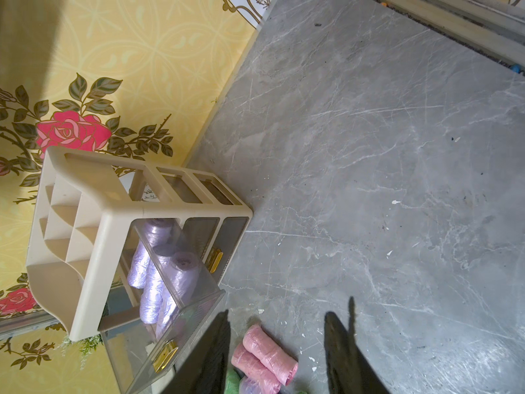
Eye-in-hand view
If objects are stored in an array ordered by image column, with index 0 at the left, which gets index 0: the purple roll seen at (158, 227) or the pink roll seen at (259, 343)? Answer: The purple roll.
Looking from the camera, where would a wedge on the purple roll seen at (158, 227) stop it from drifting sideways into the pink roll seen at (259, 343), right or left? Answer: Right.
If rows were numbered upward starting from the bottom edge, which of the purple roll seen at (158, 227) or the pink roll seen at (259, 343) would be in a higher-numbered row? Answer: The purple roll.
After turning the picture upside down, would the purple roll seen at (158, 227) end up nearer the bottom edge than the pink roll seen at (259, 343)? Answer: Yes.
